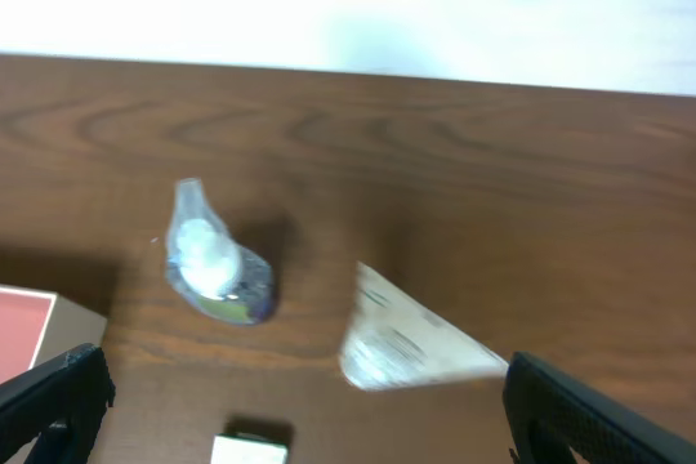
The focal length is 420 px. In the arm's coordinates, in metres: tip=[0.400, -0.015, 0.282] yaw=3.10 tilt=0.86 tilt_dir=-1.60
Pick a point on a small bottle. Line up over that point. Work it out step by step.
Small bottle: at (219, 275)
Going straight down, the gripper lands at: (302, 413)
Gap right in the image ≈ -0.055 m
Gap up in the image ≈ 0.082 m
Image right, in the arm's axes = (cos(yaw), sin(yaw)) = (cos(3.10), sin(3.10)) = (-0.999, 0.042)
Image up, in the arm's axes = (-sin(yaw), cos(yaw)) = (-0.042, -0.999)
Move = gap right * image right + gap up * image up = -0.055 * (-0.999, 0.042) + 0.082 * (-0.042, -0.999) = (0.052, -0.084) m
New position = tip + move = (0.400, -0.015) + (0.052, -0.084) = (0.452, -0.099) m
Distance to move = sqrt(0.052^2 + (-0.084)^2) = 0.099 m
Lined up before the move (within 0.02 m)? 0.099 >= 0.02, so no
